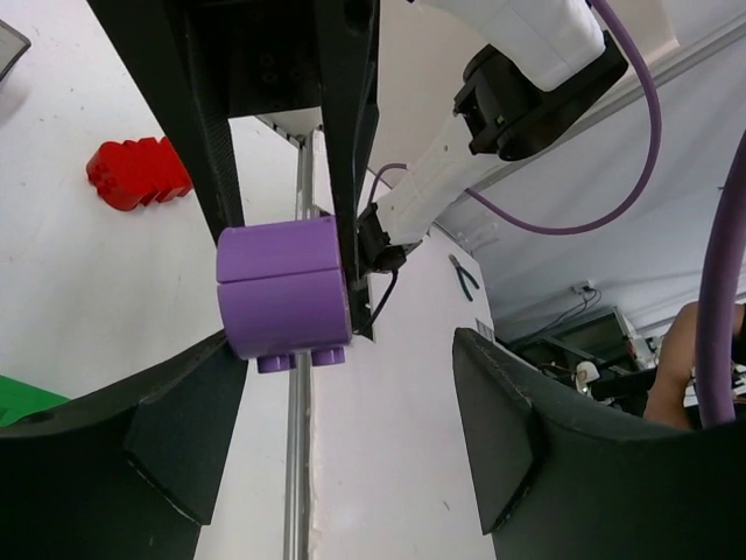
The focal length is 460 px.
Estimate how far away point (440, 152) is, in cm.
47.7
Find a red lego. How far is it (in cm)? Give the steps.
Pixel: (131, 174)
Endpoints: (130, 141), (145, 205)
Apparent size = √((145 - 130)² + (205 - 141)²) = 66 px
Physical size ≈ 6.6 cm
Depth = focal length · physical size / apparent size = 460 · 6.6 / 66 = 46.0 cm
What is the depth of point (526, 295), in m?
2.625
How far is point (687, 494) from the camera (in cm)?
4.4
